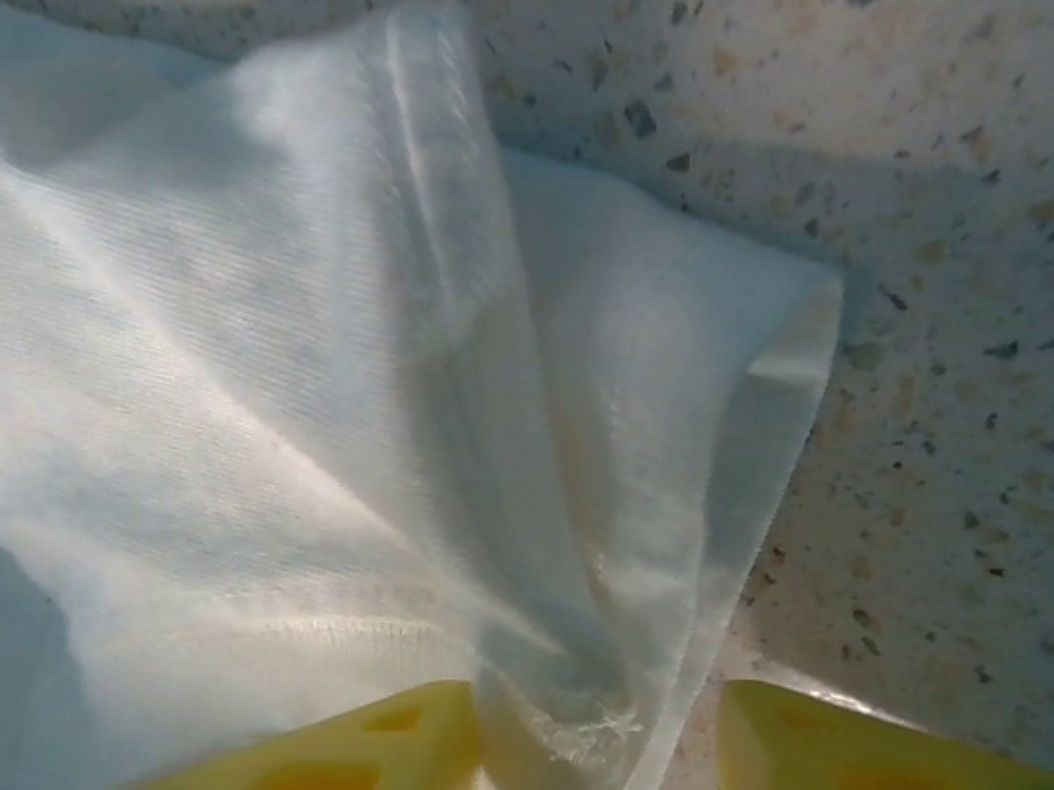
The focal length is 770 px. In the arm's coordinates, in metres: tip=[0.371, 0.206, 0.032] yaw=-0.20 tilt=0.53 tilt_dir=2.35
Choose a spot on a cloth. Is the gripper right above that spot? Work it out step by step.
Cloth: at (351, 402)
Spot straight below the gripper: (595, 717)
Gap right in the picture ≈ -0.022 m
Gap up in the picture ≈ 0.039 m
Picture right, in the arm's axes = (cos(yaw), sin(yaw)) = (cos(-0.20), sin(-0.20)) = (0.980, -0.199)
Picture up, in the arm's axes = (-sin(yaw), cos(yaw)) = (0.199, 0.980)
Move = gap right × picture right + gap up × picture up = -0.022 × (0.980, -0.199) + 0.039 × (0.199, 0.980) = (-0.014, 0.043) m
Target = tip + move = (0.371, 0.206) + (-0.014, 0.043) = (0.357, 0.249) m
Length of the move = √((-0.014)² + 0.043²) = 0.045 m
Lined up (within 0.02 m)? 0.045 ≥ 0.02, so no
